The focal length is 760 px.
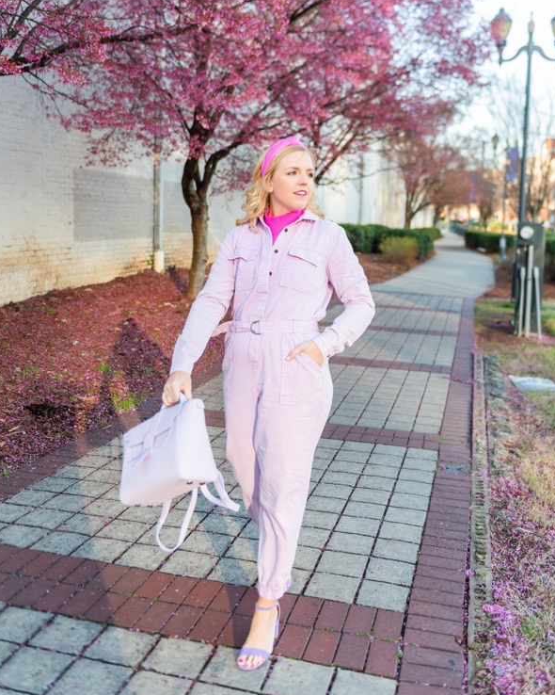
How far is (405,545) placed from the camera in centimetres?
410

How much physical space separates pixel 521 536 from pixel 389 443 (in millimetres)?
1827

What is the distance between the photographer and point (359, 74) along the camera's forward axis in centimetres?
1294

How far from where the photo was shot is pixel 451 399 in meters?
7.71

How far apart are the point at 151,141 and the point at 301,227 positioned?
1078 centimetres

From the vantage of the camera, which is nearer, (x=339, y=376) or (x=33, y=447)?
(x=33, y=447)

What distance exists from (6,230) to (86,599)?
298 inches

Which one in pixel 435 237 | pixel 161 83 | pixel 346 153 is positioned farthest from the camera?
pixel 435 237

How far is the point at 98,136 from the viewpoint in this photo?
483 inches

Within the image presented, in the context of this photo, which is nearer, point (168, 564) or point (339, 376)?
point (168, 564)

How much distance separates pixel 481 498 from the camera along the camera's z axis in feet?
16.0

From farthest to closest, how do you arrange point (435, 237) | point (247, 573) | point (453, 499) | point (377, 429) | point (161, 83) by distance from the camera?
point (435, 237), point (161, 83), point (377, 429), point (453, 499), point (247, 573)

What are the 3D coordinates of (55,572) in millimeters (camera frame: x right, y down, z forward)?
(-1061, 1074, 3655)

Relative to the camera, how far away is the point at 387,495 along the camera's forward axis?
15.9 feet

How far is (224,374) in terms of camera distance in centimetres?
303

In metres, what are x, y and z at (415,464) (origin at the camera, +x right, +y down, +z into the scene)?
(1.00, 0.85, 5.54)

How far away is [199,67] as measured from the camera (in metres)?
10.1

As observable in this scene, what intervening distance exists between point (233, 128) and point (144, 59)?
264 cm

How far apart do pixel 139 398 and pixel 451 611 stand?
4.34m

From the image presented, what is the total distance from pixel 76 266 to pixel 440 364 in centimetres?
592

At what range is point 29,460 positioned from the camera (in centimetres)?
530

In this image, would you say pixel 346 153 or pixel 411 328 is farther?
pixel 346 153

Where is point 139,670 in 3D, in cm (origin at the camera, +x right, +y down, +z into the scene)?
(-52, 123, 290)
